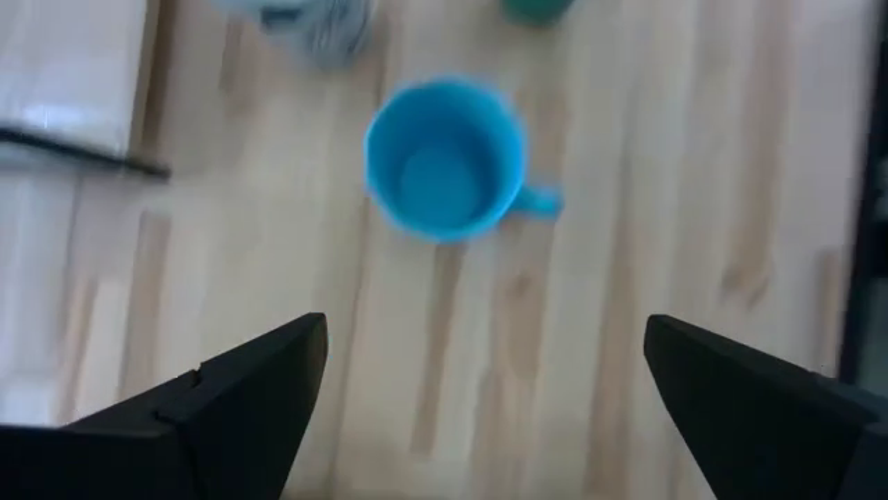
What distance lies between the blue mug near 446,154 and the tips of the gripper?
0.240 metres
